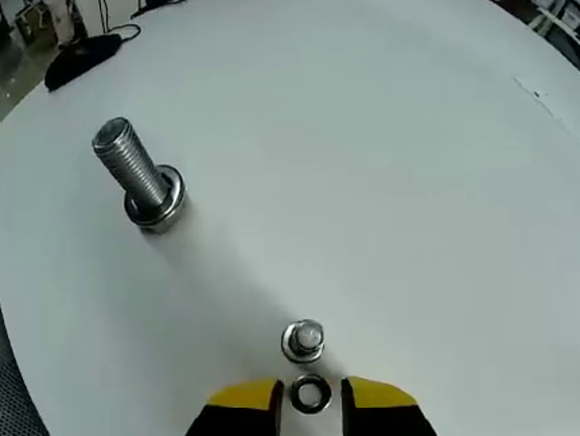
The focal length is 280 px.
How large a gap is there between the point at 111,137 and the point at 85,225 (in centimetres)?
9.1

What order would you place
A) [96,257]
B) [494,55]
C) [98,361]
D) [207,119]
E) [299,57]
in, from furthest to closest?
[494,55] → [299,57] → [207,119] → [96,257] → [98,361]

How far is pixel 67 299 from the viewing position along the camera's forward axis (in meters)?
0.129

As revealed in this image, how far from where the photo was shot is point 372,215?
15.3 centimetres

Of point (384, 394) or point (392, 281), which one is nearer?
point (384, 394)

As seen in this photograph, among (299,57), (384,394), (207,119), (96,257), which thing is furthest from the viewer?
(299,57)

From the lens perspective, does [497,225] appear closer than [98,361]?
No

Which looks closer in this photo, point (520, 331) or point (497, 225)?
point (520, 331)

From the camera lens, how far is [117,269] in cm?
13.8

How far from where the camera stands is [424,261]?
142mm

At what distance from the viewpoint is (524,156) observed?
0.187 meters

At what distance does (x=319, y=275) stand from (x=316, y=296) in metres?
0.011

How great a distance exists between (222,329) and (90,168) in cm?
15.5

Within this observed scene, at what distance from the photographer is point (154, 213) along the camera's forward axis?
0.136m

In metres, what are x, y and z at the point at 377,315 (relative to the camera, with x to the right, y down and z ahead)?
(0.043, 0.047, 0.129)

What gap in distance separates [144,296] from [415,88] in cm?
25.3

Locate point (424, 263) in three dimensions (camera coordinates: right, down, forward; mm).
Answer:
(73, 23, 141)

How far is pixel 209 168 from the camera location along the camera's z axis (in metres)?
0.167

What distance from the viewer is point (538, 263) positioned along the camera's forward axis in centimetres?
14.2

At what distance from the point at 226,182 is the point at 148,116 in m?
0.099

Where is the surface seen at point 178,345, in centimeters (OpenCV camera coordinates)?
(-5.6, 6.0, 12.1)

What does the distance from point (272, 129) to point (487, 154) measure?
0.166 meters

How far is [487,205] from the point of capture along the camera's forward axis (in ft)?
0.525
